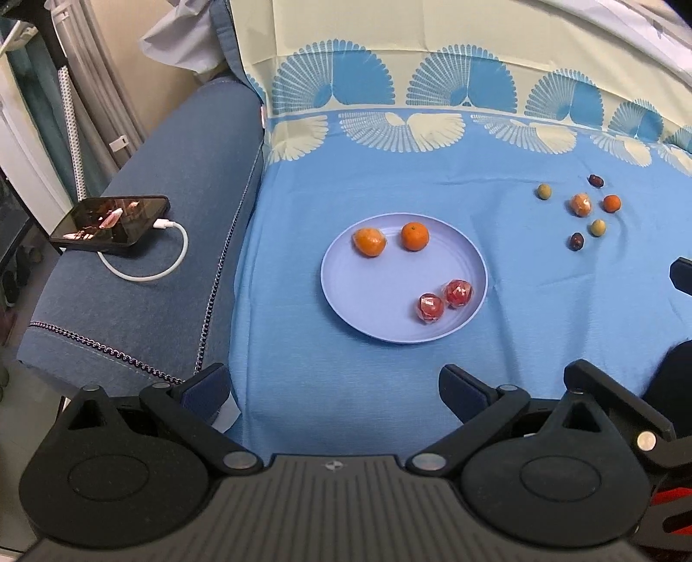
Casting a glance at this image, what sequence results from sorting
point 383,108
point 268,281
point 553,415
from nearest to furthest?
point 553,415, point 268,281, point 383,108

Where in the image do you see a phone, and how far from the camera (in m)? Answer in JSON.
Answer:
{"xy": [111, 222], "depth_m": 0.269}

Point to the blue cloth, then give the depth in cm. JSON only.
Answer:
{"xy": [346, 181], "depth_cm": 53.0}

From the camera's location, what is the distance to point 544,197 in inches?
17.51

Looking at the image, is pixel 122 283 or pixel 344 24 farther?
pixel 344 24

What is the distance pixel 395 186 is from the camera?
1.661 ft

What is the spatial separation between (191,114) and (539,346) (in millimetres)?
636

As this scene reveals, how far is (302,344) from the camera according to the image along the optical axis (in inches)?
13.87

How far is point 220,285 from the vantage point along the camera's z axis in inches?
14.68

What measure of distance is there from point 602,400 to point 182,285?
0.337 m

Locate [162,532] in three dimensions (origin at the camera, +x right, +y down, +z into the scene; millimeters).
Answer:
(-28, 40, 35)

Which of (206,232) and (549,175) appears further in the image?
(549,175)

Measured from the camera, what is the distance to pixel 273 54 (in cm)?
53.3

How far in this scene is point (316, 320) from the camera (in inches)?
14.51

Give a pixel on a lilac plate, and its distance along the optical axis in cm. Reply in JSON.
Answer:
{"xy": [346, 297], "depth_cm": 37.7}

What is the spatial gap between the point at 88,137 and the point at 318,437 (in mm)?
883

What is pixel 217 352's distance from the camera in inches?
12.63

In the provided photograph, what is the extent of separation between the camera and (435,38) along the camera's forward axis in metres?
0.504

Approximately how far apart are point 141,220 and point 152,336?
0.378 feet

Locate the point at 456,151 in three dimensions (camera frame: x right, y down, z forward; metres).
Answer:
(0.227, -0.262, 0.548)
